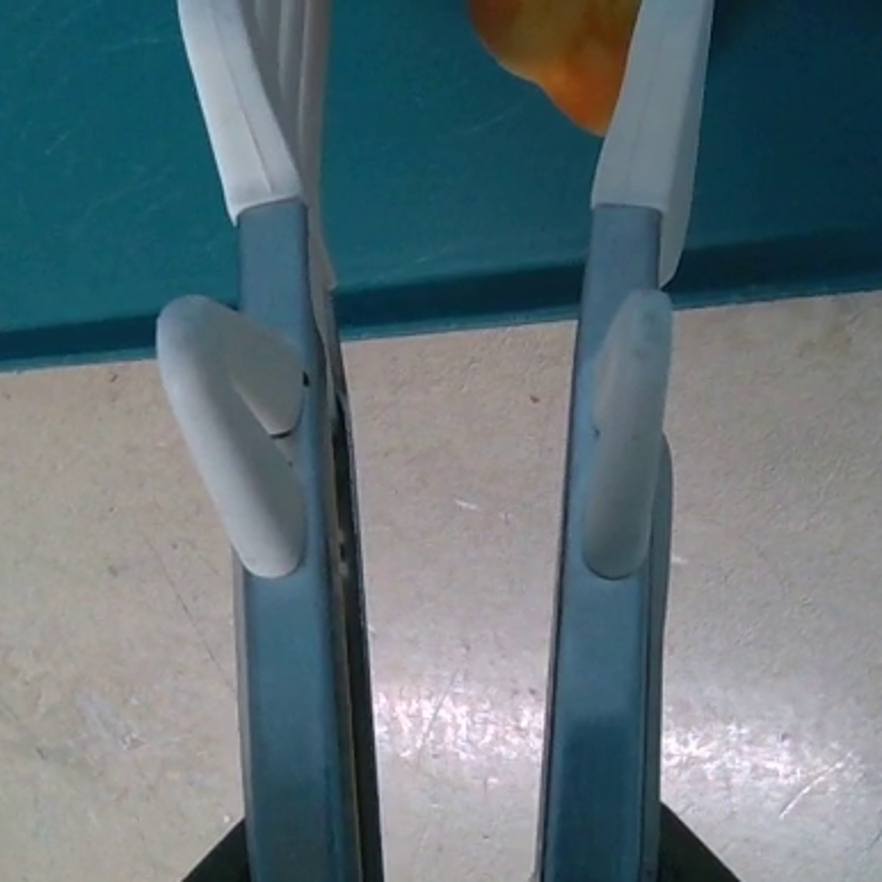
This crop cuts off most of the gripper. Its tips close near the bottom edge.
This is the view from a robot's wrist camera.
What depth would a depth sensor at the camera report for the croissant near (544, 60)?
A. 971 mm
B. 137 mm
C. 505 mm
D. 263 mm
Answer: B.
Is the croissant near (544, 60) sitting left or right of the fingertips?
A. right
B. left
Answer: A.
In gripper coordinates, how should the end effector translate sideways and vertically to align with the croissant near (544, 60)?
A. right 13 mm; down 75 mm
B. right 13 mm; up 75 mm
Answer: B.
